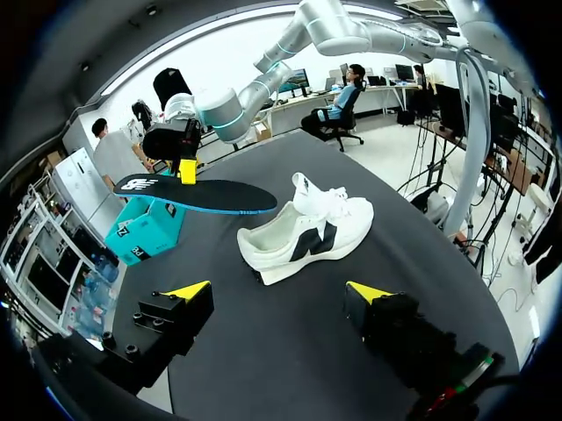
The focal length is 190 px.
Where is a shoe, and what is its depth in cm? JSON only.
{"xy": [322, 225], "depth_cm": 33.2}
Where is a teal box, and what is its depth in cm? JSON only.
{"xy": [153, 231], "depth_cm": 49.2}
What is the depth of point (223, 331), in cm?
29.9
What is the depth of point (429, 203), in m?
0.859
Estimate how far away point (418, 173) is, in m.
1.564
